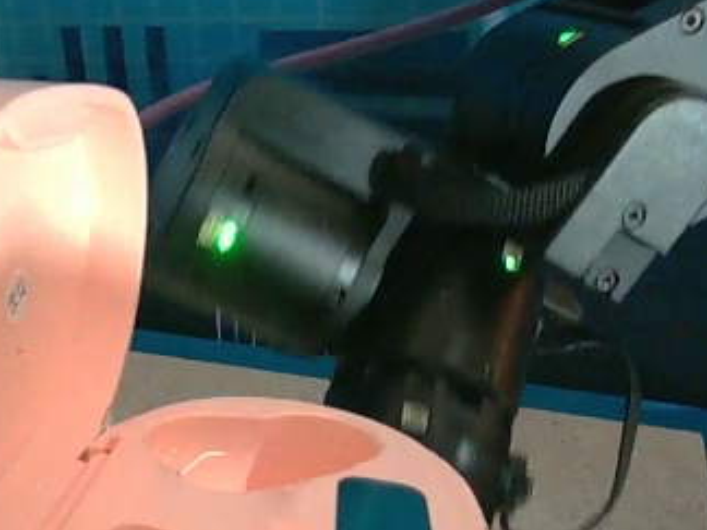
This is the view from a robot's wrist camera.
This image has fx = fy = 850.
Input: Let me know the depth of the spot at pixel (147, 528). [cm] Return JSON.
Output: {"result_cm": 6.6}
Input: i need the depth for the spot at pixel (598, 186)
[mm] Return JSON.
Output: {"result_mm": 215}
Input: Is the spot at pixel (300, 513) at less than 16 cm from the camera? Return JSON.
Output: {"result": true}
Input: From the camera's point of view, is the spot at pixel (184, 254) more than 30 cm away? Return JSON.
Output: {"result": false}
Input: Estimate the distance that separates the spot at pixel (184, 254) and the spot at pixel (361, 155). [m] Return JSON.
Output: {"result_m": 0.053}
